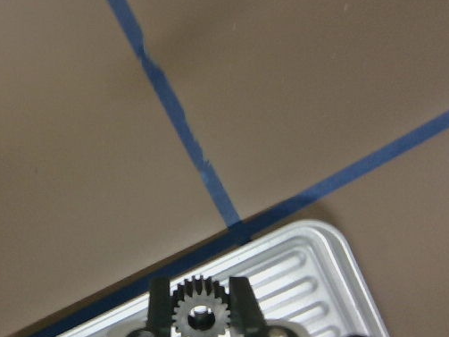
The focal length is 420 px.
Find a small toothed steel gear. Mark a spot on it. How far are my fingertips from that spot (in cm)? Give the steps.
Where the fingertips would meet: at (199, 302), depth ≈ 16.0 cm
Small toothed steel gear: at (201, 314), depth ≈ 14.0 cm
Ahead = object depth - fingertip depth = 14.0 - 16.0 = -2.0 cm
Right of the fingertips ≈ -0.1 cm
Down from the fingertips ≈ -0.3 cm
Straight-line distance = sqrt(ahead^2 + right^2 + down^2) = sqrt((-2.0)^2 + (-0.1)^2 + (-0.3)^2) = 2.0 cm
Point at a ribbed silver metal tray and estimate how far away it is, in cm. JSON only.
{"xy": [303, 273], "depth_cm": 26.7}
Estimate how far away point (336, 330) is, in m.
0.28
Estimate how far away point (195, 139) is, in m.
0.25
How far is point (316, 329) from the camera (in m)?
0.28
